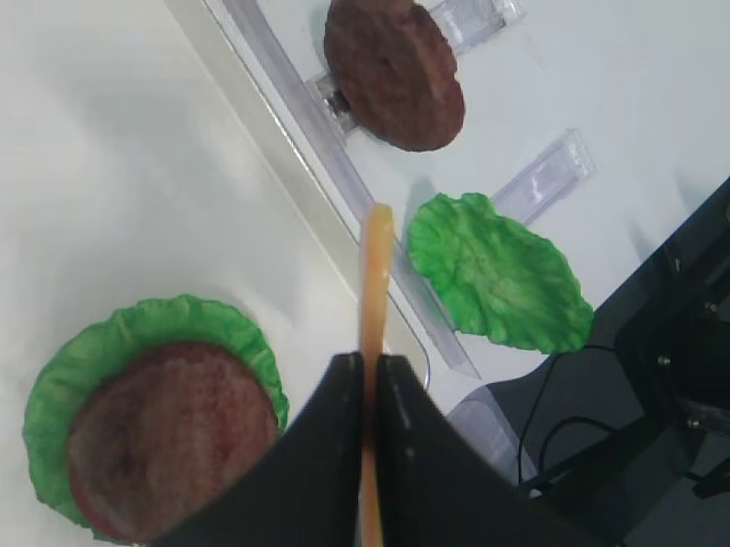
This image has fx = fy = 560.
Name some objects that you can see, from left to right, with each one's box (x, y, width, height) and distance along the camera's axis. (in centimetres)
1. green lettuce leaf: [23, 295, 266, 233]; 25.6 cm
2. brown meat patty: [67, 342, 210, 200]; 25.2 cm
3. brown meat patty: [324, 0, 141, 152]; 26.4 cm
4. green lettuce leaf: [408, 194, 185, 159]; 32.2 cm
5. clear plastic strip: [493, 129, 102, 95]; 40.8 cm

